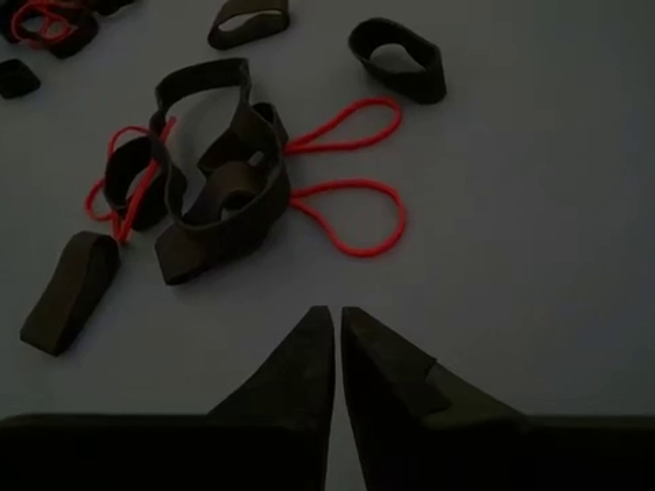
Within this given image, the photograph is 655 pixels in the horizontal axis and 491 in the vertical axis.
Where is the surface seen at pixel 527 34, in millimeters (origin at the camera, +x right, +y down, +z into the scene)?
(91, -96, 208)

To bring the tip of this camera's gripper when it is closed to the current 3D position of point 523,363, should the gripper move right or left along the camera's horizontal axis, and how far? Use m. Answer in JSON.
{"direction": "right", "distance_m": 0.054}

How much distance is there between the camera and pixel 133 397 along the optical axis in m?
0.166

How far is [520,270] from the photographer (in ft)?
0.488

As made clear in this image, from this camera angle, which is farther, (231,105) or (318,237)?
(231,105)

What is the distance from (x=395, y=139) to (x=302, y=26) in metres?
0.125

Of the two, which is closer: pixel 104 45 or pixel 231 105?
pixel 231 105

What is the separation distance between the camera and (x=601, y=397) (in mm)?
123

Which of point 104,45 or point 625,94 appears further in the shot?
point 104,45

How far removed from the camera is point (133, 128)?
269 mm

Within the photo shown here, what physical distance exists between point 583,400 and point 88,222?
235 millimetres

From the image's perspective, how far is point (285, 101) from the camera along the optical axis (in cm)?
23.8

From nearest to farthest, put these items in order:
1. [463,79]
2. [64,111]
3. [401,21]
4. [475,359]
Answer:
[475,359] → [463,79] → [401,21] → [64,111]

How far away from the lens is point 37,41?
392 mm

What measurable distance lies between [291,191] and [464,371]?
10.4 centimetres

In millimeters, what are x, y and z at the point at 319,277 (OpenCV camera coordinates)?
(-3, 12, 170)

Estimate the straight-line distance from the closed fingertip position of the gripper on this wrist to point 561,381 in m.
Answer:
0.067

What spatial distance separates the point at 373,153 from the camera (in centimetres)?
19.7

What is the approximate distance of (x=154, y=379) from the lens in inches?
6.58

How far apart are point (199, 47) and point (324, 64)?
0.362 feet

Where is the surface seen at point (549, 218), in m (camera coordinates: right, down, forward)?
(0.075, -0.009, 0.156)

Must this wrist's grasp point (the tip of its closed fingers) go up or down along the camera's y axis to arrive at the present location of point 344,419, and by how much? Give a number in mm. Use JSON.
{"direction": "down", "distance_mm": 35}

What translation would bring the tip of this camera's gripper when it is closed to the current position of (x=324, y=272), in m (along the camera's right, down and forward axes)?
(-0.005, -0.009, 0.062)

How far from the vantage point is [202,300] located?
0.593 ft

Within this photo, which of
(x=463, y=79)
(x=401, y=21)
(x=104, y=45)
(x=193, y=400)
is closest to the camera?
(x=193, y=400)

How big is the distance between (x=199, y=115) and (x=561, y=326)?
0.213 meters
